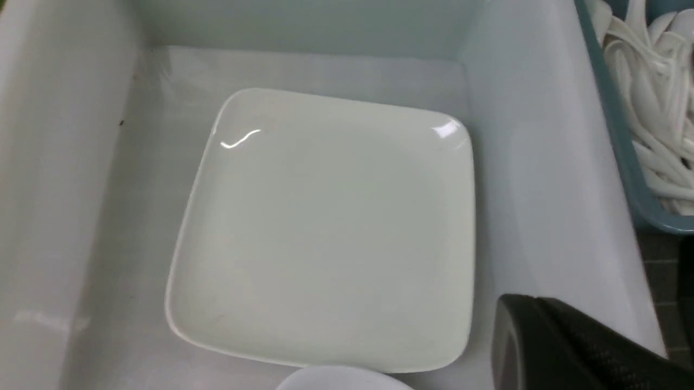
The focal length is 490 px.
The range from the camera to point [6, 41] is 12.4 inches.
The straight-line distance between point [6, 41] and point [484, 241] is 15.3 inches.
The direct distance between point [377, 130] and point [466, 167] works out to 3.6 inches.
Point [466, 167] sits 17.9 inches from the camera.
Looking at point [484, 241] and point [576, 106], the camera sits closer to point [576, 106].
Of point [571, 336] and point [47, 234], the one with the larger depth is point [47, 234].
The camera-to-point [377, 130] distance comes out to 18.8 inches.
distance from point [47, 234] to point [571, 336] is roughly 14.1 inches
